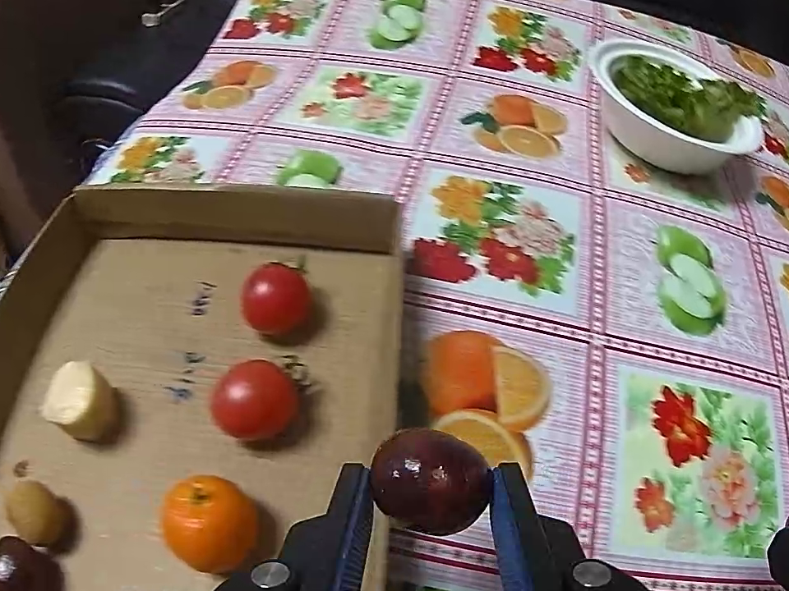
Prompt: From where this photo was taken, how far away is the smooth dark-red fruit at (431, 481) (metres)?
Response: 0.108 m

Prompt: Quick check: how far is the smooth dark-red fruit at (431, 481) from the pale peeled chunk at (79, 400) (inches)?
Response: 6.4 in

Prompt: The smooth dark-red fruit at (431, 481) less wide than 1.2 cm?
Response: Nope

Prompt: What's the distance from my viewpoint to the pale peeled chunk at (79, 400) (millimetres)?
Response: 175 mm

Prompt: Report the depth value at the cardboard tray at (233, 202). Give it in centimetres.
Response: 24.7 cm

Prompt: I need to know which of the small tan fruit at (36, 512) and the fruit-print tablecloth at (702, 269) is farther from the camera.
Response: The fruit-print tablecloth

